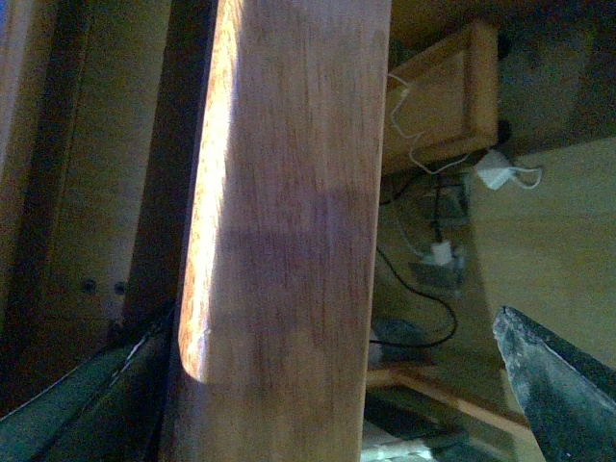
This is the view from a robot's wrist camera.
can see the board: True.
